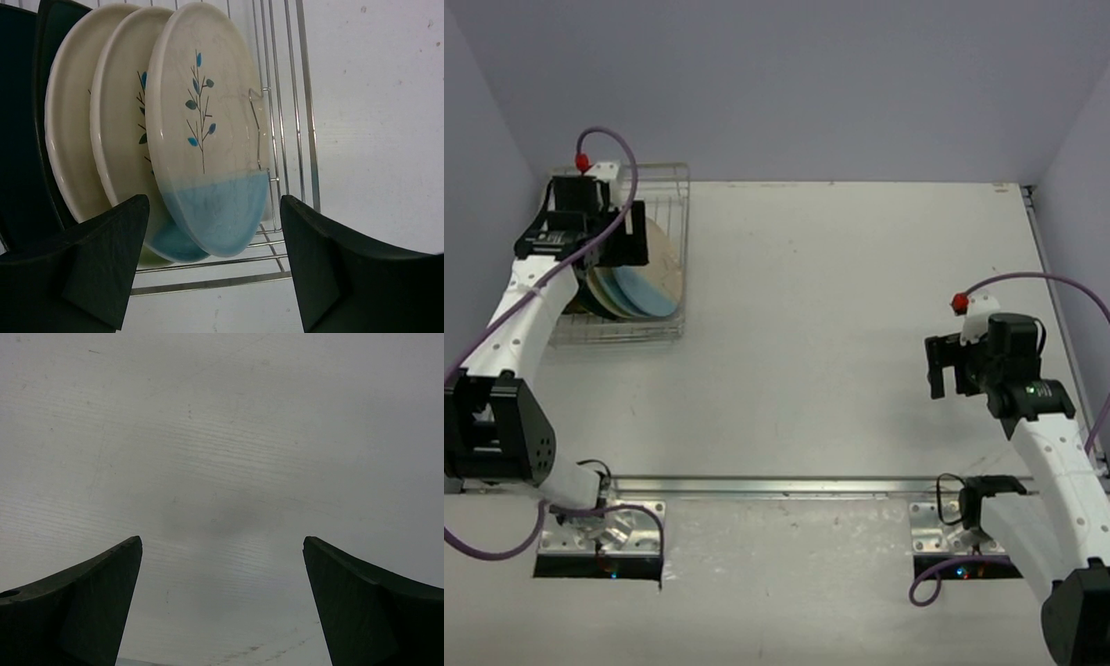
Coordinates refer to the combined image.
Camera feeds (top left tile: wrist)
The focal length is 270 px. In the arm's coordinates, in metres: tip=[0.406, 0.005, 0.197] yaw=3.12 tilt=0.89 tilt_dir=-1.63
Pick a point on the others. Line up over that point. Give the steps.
Others: pixel (76, 118)
Going straight down, the gripper lands at: (213, 192)
Error right in the image: about -0.077 m
Error up in the image: about 0.046 m
Image right, in the arm's axes = (cos(yaw), sin(yaw)) = (cos(3.12), sin(3.12)) = (-1.000, 0.022)
Image up, in the arm's axes = (-sin(yaw), cos(yaw)) = (-0.022, -1.000)
Move = error right * image right + error up * image up = -0.077 * (-1.000, 0.022) + 0.046 * (-0.022, -1.000) = (0.076, -0.048) m
Goal = tip + move = (0.406, 0.005) + (0.076, -0.048) = (0.482, -0.043) m
Length of the move = sqrt(0.076^2 + (-0.048)^2) = 0.090 m
Lined up to begin with (within 0.02 m)? 0.090 >= 0.02, so no
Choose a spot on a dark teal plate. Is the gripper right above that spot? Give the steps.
Dark teal plate: pixel (21, 132)
Going straight down, the gripper lands at: (213, 192)
Error right in the image: about -0.112 m
Error up in the image: about 0.039 m
Image right, in the arm's axes = (cos(yaw), sin(yaw)) = (cos(3.12), sin(3.12)) = (-1.000, 0.022)
Image up, in the arm's axes = (-sin(yaw), cos(yaw)) = (-0.022, -1.000)
Move = error right * image right + error up * image up = -0.112 * (-1.000, 0.022) + 0.039 * (-0.022, -1.000) = (0.111, -0.041) m
Goal = tip + move = (0.406, 0.005) + (0.111, -0.041) = (0.517, -0.036) m
Length of the move = sqrt(0.111^2 + (-0.041)^2) = 0.118 m
Lined up (within 0.02 m)? 0.118 >= 0.02, so no
